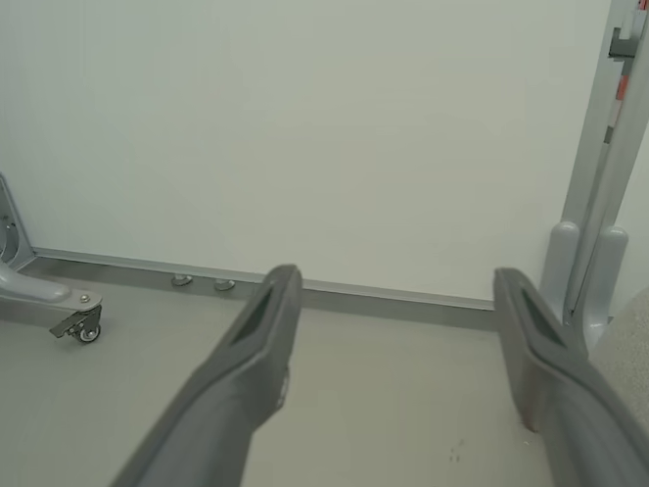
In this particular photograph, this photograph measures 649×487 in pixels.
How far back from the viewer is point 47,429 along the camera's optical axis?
0.690m

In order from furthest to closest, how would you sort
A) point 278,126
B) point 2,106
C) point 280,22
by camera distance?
point 2,106, point 278,126, point 280,22

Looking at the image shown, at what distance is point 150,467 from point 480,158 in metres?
0.642

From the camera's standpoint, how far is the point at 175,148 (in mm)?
764

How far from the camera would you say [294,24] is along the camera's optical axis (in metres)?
0.627

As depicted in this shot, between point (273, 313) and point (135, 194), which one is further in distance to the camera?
point (135, 194)

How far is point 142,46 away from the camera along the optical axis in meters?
0.696

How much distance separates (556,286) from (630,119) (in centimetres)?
25.9

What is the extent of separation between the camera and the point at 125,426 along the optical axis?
684 millimetres

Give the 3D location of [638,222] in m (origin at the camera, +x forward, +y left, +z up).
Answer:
(0.622, -0.437, 0.028)

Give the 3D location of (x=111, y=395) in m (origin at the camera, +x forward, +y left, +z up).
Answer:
(0.736, 0.309, -0.222)

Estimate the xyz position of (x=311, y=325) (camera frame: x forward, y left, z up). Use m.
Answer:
(0.835, 0.020, -0.142)

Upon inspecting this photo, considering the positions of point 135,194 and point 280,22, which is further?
point 135,194

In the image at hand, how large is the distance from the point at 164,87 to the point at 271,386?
71.3 centimetres

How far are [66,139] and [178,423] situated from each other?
853mm

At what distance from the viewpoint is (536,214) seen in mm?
660

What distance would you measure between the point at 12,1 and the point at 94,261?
1.424 ft

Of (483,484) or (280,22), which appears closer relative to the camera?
(483,484)

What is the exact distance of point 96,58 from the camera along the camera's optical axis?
722 mm

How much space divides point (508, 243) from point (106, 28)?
0.650 m

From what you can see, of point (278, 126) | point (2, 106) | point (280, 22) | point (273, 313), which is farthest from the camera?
point (2, 106)

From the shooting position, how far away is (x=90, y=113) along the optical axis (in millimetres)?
772

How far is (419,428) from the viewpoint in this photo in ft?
2.110
